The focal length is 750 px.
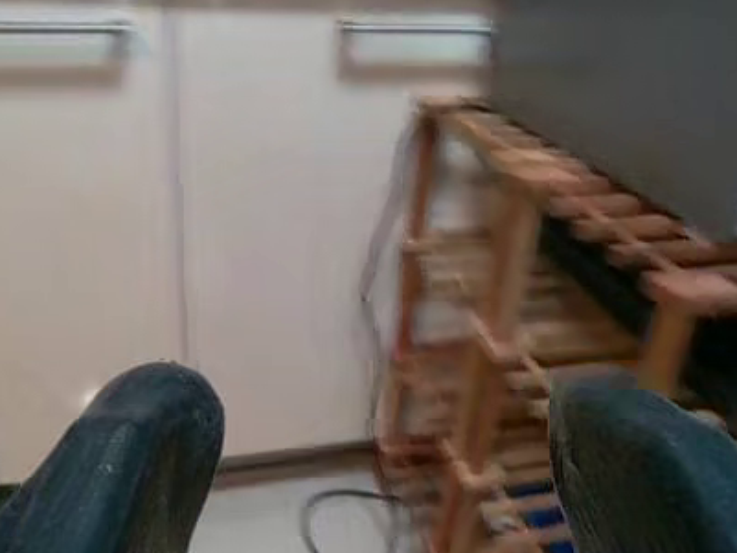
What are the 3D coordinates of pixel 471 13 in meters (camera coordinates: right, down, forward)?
(0.120, -0.309, 0.914)

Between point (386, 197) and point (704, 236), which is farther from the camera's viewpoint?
point (386, 197)

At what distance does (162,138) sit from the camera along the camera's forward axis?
86.3 centimetres

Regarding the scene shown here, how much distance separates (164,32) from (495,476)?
621 mm

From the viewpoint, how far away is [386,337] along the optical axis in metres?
1.08

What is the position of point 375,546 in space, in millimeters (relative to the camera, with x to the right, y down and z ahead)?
(11, 402, 1088)

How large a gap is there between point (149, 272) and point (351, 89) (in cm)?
33.6

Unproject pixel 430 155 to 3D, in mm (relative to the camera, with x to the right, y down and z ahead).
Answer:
(76, -149, 947)

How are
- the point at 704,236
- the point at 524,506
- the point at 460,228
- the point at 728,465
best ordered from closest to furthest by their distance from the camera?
the point at 728,465 < the point at 704,236 < the point at 524,506 < the point at 460,228

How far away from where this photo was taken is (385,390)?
112.8 cm

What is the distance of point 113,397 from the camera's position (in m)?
0.08

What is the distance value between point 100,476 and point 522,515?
0.84m

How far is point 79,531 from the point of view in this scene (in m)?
0.06

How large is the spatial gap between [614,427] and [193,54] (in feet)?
2.71

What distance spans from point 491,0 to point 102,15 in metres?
0.45

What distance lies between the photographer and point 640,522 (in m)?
0.08

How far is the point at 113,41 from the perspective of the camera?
2.620 feet

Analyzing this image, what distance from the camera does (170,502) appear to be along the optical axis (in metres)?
0.08

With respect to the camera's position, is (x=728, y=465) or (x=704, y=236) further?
(x=704, y=236)

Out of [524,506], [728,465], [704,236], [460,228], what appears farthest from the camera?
[460,228]

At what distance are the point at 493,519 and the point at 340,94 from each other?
531 millimetres

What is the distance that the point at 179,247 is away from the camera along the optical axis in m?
0.93
